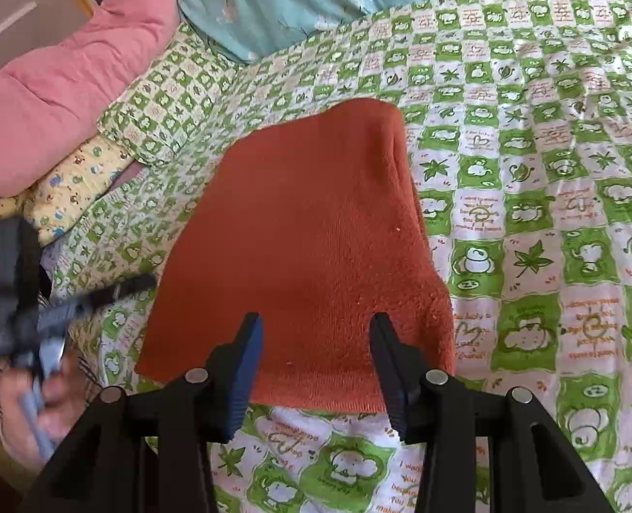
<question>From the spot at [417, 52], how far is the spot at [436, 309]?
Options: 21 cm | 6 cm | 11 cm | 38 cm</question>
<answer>38 cm</answer>
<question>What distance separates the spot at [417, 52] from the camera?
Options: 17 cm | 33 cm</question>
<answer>33 cm</answer>
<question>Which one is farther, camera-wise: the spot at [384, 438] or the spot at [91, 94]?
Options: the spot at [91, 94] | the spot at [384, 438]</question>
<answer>the spot at [91, 94]</answer>
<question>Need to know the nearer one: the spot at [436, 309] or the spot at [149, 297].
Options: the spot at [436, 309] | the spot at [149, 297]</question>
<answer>the spot at [436, 309]</answer>
